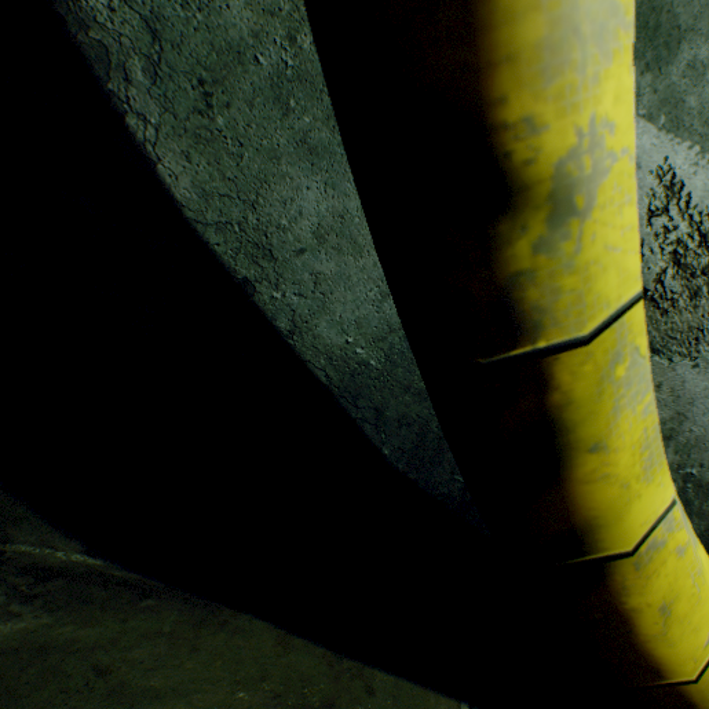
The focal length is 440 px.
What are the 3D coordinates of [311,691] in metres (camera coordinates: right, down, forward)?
(-0.10, 0.81, 1.02)

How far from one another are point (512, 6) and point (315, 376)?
100 cm

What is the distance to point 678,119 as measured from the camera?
152cm

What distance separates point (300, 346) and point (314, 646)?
81 centimetres

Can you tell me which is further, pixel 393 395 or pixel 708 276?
pixel 708 276

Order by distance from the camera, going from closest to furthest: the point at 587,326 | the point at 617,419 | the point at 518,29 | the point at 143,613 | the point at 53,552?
1. the point at 518,29
2. the point at 587,326
3. the point at 617,419
4. the point at 143,613
5. the point at 53,552

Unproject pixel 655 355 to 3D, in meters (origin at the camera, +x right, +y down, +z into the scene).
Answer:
(1.11, 0.01, 1.55)

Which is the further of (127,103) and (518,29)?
(127,103)

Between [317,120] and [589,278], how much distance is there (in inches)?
38.2

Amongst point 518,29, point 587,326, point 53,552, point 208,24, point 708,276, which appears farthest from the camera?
point 708,276

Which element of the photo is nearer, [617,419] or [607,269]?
[607,269]

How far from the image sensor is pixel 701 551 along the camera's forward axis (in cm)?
100

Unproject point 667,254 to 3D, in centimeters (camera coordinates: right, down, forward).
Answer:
(114, -36, 154)

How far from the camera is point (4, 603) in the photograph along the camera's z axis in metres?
0.92

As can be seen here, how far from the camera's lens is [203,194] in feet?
3.98

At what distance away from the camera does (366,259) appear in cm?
135

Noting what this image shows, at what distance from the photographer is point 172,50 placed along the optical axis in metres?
1.15

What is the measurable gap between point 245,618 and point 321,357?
719 mm

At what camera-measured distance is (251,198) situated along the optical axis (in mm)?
1246

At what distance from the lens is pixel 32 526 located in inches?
41.6

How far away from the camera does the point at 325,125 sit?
50.6 inches

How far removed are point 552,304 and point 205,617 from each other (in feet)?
3.45

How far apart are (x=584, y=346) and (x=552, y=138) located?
0.92ft
